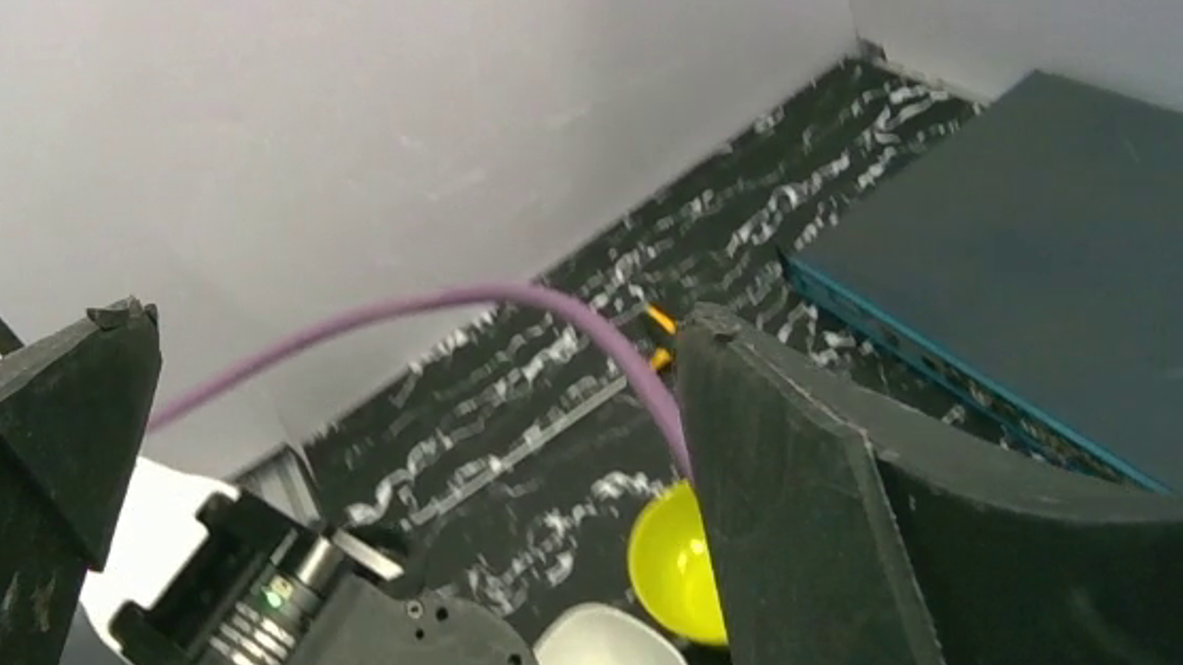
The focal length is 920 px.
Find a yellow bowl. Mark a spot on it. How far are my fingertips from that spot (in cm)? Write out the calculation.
Where the fingertips would meet: at (409, 322), depth ≈ 14.9 cm
Yellow bowl: at (665, 549), depth ≈ 63.1 cm
Forward = object depth - fingertip depth = 63.1 - 14.9 = 48.2 cm
Right of the fingertips ≈ 15.1 cm
Down from the fingertips ≈ 21.3 cm
Distance = √(forward² + right² + down²) = √(48.2² + 15.1² + 21.3²) = 54.8 cm
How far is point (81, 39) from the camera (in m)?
0.648
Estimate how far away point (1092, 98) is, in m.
0.750
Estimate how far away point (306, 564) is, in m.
0.311
